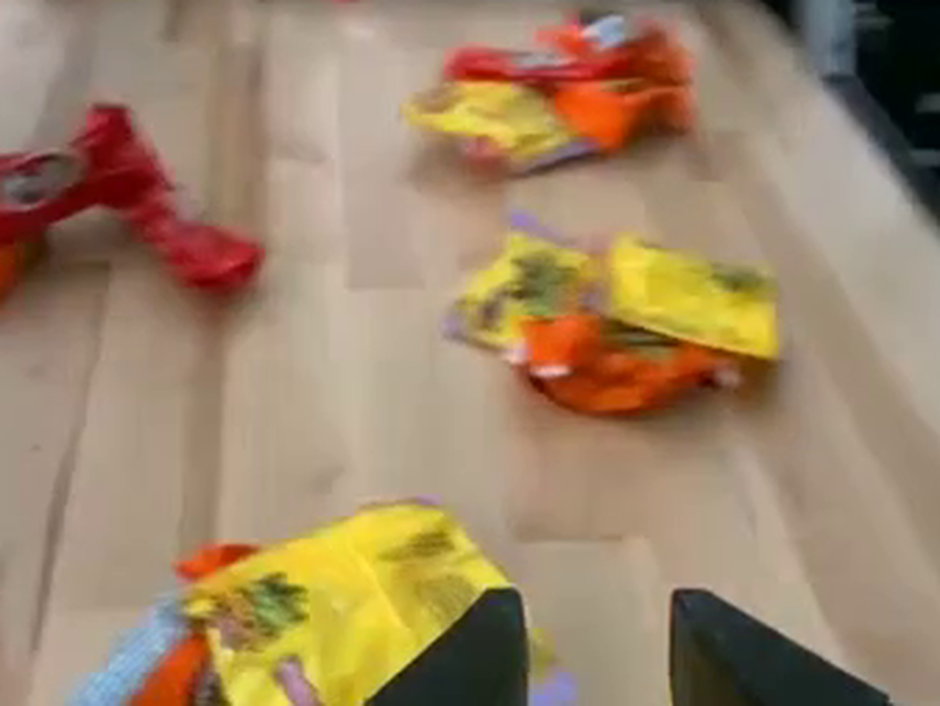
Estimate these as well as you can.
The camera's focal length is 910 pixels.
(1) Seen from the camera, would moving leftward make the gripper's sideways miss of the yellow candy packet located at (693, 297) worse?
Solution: Yes
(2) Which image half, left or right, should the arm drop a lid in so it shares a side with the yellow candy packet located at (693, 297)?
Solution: Right
